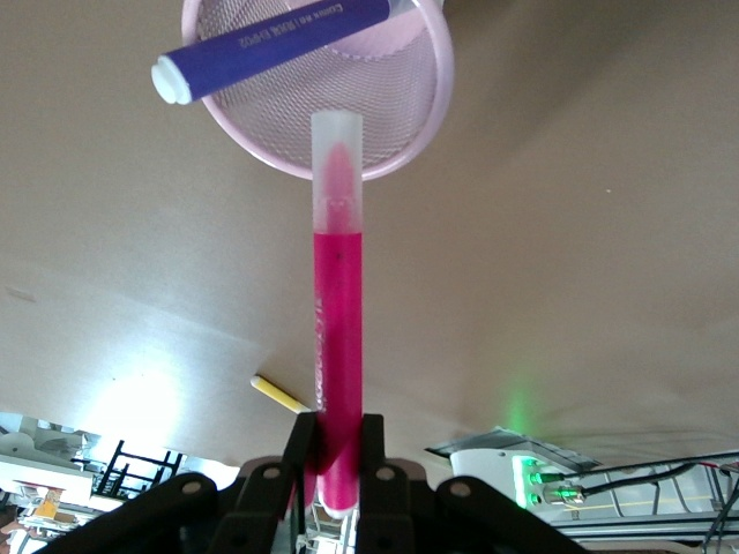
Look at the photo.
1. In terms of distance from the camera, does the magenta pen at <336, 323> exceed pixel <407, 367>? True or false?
false
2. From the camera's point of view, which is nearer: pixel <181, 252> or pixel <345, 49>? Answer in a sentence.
Between pixel <345, 49> and pixel <181, 252>, the nearer to the camera turns out to be pixel <345, 49>.
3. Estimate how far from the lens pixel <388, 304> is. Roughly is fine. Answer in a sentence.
The camera's distance to pixel <388, 304> comes out to 44 cm.
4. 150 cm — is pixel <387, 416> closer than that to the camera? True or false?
true
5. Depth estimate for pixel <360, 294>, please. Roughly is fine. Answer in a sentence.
Pixel <360, 294> appears at a camera distance of 14 cm.
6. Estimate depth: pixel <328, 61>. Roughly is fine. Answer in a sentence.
The distance between the lens and pixel <328, 61> is 20 cm.
